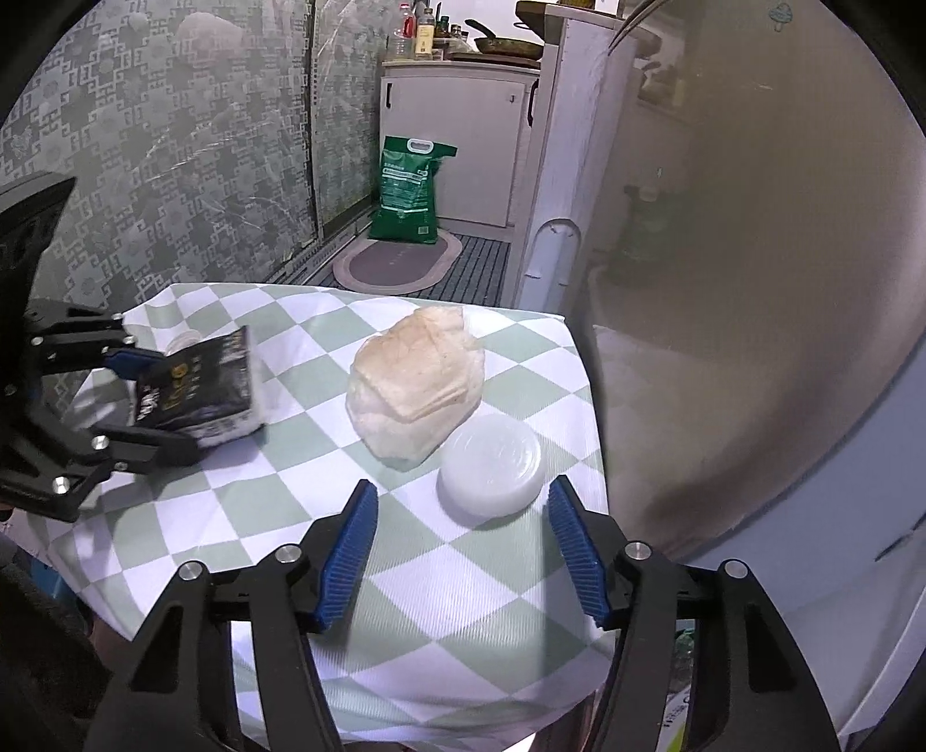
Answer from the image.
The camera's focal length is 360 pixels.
Input: Given a 30 mm finger opening, is the white round tub at (x=490, y=466) too wide?
Output: Yes
Input: the spot where the white round tub at (x=490, y=466) is: what camera-relative move (left/right, up/down, forward/back) gets the bagged flatbreads at (x=416, y=376) there?
Output: Right by 29 mm / down by 33 mm / back by 20 mm
